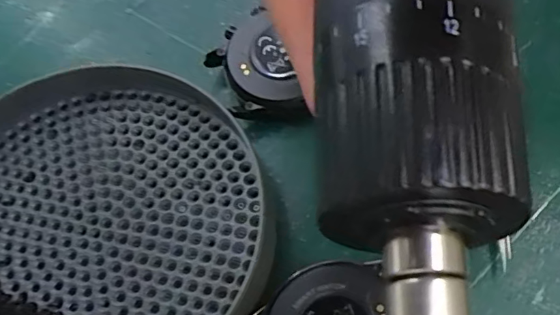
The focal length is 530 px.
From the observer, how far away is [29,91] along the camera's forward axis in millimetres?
200

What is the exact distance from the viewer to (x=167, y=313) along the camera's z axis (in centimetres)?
16.3

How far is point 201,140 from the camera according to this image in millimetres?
188

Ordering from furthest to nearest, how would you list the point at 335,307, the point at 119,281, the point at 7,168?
the point at 7,168, the point at 119,281, the point at 335,307

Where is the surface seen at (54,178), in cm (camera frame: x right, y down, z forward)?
(-7.4, 0.8, 19.2)

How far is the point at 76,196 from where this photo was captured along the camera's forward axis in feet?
0.614

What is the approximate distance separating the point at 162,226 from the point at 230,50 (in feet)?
0.225

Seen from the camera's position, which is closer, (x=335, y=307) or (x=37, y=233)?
(x=335, y=307)

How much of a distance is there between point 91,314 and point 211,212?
48 mm

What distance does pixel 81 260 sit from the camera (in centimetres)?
17.7

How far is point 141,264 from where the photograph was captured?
0.563 feet

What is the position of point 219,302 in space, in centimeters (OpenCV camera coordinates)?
(-1.8, 4.4, 16.1)

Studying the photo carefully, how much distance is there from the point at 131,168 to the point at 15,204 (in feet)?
0.130

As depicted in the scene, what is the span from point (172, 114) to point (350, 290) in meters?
0.090

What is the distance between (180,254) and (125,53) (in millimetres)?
92

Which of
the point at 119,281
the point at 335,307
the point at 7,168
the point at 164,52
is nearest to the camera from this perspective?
the point at 335,307

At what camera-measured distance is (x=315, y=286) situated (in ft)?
0.506

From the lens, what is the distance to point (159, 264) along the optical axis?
0.171 meters

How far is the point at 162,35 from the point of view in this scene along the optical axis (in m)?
0.225

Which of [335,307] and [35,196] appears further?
[35,196]

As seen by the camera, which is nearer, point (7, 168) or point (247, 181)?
point (247, 181)

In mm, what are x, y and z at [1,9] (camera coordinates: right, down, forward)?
(-112, -59, 246)
